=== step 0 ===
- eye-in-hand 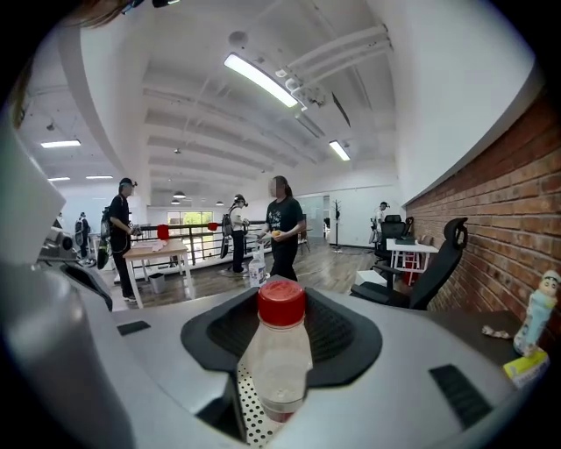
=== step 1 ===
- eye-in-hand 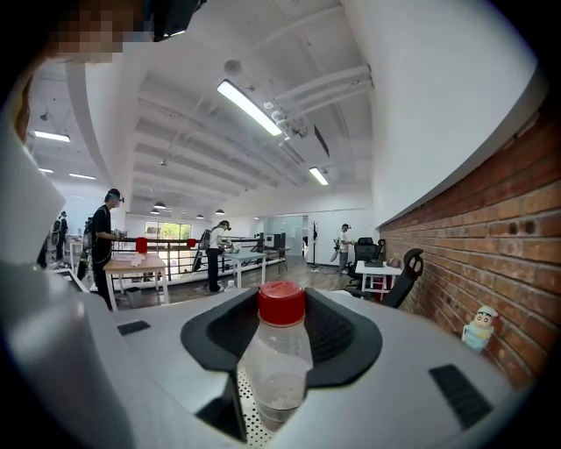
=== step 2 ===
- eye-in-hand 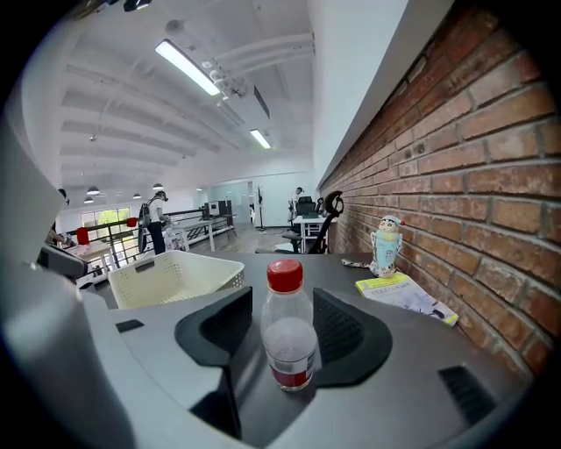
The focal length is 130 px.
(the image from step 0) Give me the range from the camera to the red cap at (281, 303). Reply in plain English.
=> 8 centimetres.
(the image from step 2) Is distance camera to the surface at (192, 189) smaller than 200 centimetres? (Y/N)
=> N
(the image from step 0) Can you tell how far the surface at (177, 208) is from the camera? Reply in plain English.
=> That's 553 centimetres.
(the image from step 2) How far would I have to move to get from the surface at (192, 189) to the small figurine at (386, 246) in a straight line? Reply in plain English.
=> ~677 centimetres
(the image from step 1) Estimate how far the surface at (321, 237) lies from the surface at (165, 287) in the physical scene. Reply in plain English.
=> Somewhere around 475 centimetres.
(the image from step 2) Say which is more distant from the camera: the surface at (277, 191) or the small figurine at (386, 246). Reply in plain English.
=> The surface at (277, 191), by depth.
